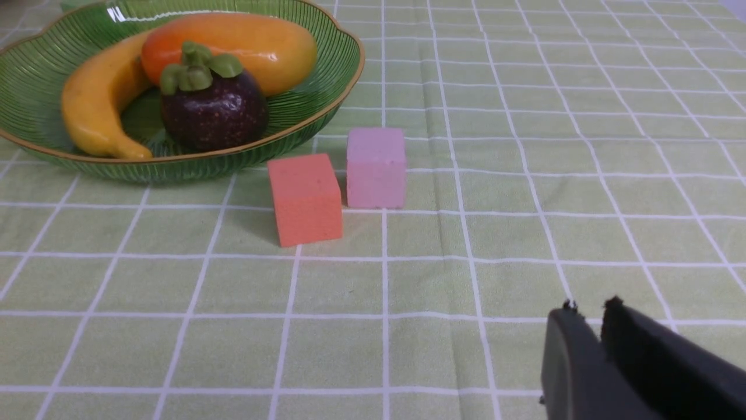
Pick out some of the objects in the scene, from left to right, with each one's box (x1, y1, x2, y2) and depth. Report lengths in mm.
1. green bowl: [0, 0, 365, 183], 373 mm
2. yellow banana: [61, 31, 152, 160], 337 mm
3. orange mango: [140, 12, 318, 97], 367 mm
4. purple mangosteen: [160, 41, 269, 152], 310 mm
5. red block: [267, 153, 343, 247], 277 mm
6. pink block: [347, 128, 407, 208], 297 mm

